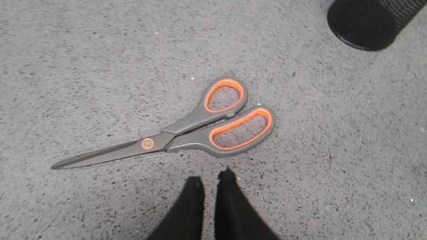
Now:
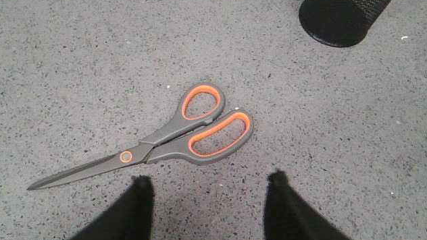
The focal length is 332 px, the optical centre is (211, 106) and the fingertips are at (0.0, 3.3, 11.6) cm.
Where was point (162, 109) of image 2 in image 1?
[185, 100]
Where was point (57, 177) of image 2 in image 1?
[80, 159]
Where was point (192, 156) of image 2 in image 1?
[212, 147]
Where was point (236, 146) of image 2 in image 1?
[256, 142]
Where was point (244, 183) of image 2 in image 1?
[262, 179]
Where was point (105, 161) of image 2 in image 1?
[127, 146]
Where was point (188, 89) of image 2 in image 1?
[212, 82]
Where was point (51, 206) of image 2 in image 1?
[72, 186]
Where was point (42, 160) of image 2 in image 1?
[66, 140]
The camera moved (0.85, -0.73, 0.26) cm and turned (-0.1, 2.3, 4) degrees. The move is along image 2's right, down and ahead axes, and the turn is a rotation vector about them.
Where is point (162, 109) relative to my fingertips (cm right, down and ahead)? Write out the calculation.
In image 1: (185, 100)
Lens distortion: small
Corrected for the turn = (185, 100) rotated by (0.1, -2.3, -4) degrees = (171, 102)
Parallax in x = 171 − 162 = 9 px, too small to triangulate
Estimated depth ≈ 32.6 cm
Right of the camera = (x − centre x) × depth / focal length = (162 − 211) × 32.6 / 332 = -4.8 cm
Down from the camera = (y − centre y) × depth / focal length = (109 − 106) × 32.6 / 332 = 0.3 cm
From the fingertips = (right, down, depth) − fingertips = (-4.8, 0.3, 32.6) − (0.0, 3.3, 11.6) = (-4.8, -3.0, 21.0) cm
Between the fingers? no
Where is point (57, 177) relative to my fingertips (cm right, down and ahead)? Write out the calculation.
In image 1: (80, 159)
Lens distortion: small
Corrected for the turn = (80, 159) rotated by (0.1, -2.3, -4) degrees = (68, 169)
Parallax in x = 68 − 57 = 11 px
Pixels from centre = 68 − 211 = -143 px
Depth = (focal length × move right − pixels from centre × move ahead) / parallax = (332 × 0.85 − (-143) × 0.26) / 11 = (282.2 − (-37.18)) / 11 = 319.38 / 11 = 29.0 cm
Right of the camera ≈ -13.3 cm
Down from the camera ≈ 6.2 cm
From the fingertips = (right, down, depth) − fingertips = (-13.3, 6.2, 29.0) − (0.0, 3.3, 11.6) = (-13.3, 2.9, 17.4) cm
Between the fingers? no
